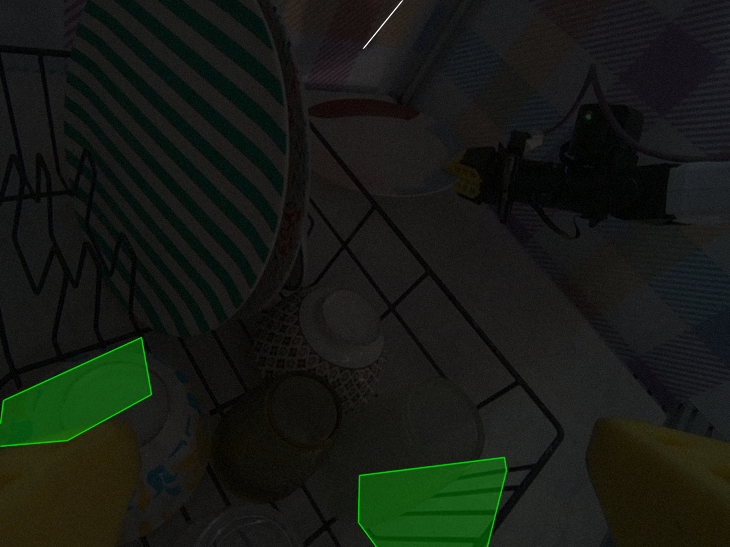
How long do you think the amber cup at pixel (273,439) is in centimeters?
10
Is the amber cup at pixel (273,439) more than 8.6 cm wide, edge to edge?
No
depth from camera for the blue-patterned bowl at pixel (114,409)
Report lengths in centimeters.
24
